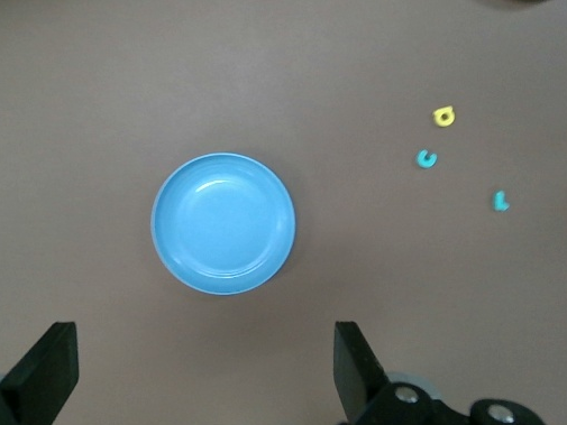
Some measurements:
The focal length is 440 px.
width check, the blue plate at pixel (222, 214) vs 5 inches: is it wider Yep
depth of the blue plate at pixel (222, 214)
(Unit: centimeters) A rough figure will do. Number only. 62
